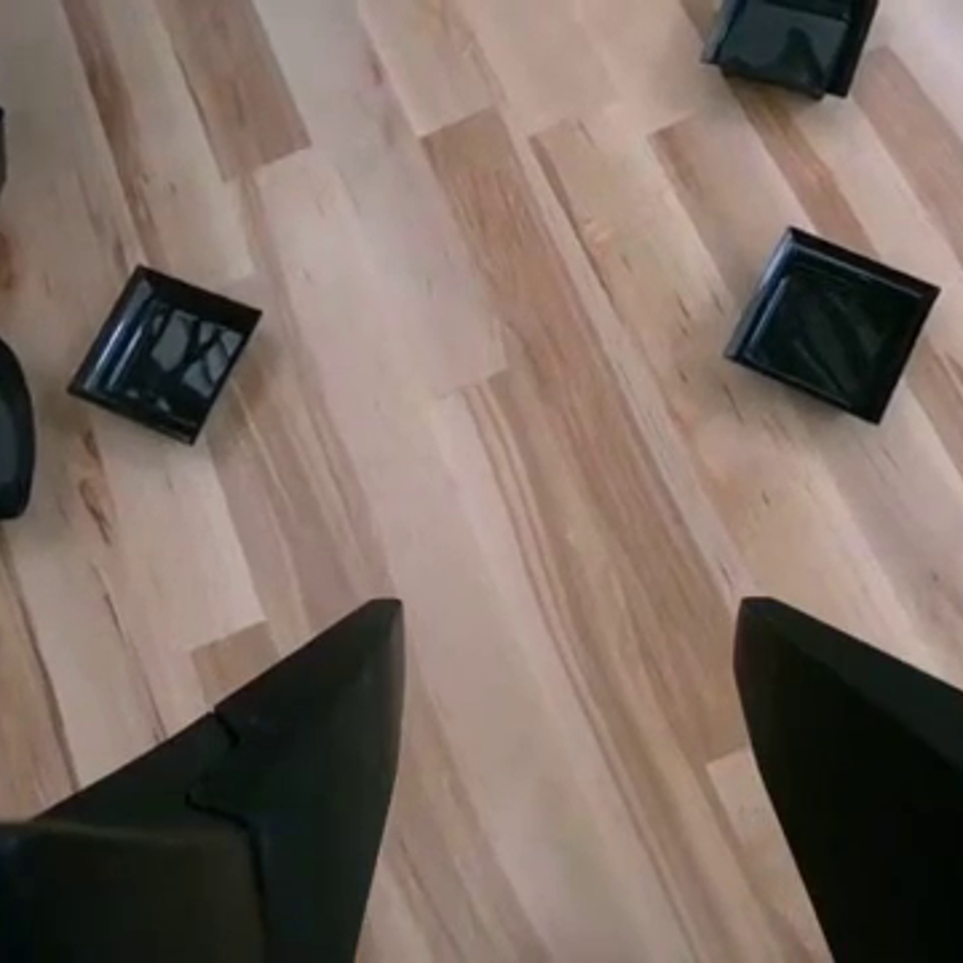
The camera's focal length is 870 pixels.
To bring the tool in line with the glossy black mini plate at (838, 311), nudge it right.
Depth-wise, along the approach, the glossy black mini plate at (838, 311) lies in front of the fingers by 242 millimetres.
